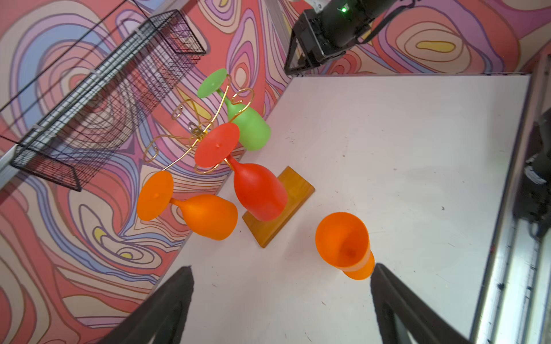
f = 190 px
How far away from the viewer does the point at [471, 228] sit? -> 36.8 centimetres
What distance separates the point at [326, 323] from the camera? -> 39.6 centimetres
If I'm looking through this camera, how far away is the point at [416, 177]? -> 45.6 centimetres
closer one? the point at [372, 192] / the point at [164, 310] -> the point at [164, 310]
what is distance of the point at [475, 164] to the camera -> 41.5 centimetres
How far does the point at [414, 187] lie from the point of view of this shot? -> 44.8 centimetres
